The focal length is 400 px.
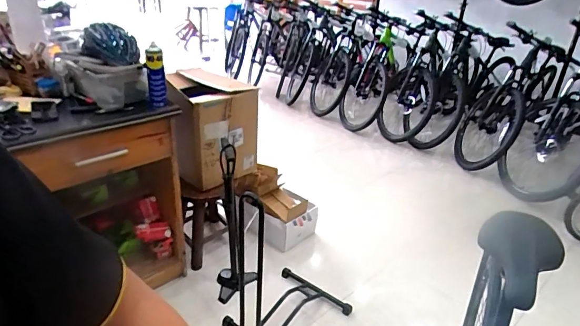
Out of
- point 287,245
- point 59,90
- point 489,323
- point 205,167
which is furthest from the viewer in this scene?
point 287,245

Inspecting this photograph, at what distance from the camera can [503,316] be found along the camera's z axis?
782 millimetres

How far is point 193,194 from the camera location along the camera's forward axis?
2.00 m

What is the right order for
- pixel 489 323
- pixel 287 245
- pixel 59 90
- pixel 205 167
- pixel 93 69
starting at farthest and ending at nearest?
pixel 287 245, pixel 205 167, pixel 59 90, pixel 93 69, pixel 489 323

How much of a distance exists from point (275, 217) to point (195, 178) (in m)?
0.51

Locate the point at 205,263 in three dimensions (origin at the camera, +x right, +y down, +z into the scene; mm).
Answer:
(-463, 549, 2204)

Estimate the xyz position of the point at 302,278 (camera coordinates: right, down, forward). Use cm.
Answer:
(6.4, 58.0, 202.1)

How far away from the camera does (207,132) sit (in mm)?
1820

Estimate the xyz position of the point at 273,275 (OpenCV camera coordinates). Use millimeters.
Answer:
(-82, 558, 2009)

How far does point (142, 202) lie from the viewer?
2.13m

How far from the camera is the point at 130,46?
1662 millimetres

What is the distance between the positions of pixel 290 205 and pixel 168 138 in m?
0.89

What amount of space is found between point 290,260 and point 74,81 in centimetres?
131.9

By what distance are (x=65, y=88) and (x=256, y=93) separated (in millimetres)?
801

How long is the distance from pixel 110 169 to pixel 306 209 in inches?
42.36

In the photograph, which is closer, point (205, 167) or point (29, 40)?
point (29, 40)

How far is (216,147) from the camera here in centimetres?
183.7

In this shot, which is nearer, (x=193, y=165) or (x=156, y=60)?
(x=156, y=60)

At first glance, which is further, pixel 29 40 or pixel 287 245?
pixel 287 245

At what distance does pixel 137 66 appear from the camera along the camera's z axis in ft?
5.23

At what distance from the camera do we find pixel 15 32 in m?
1.68

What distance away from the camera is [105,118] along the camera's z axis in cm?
157.0

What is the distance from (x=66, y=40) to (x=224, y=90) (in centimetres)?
71.2
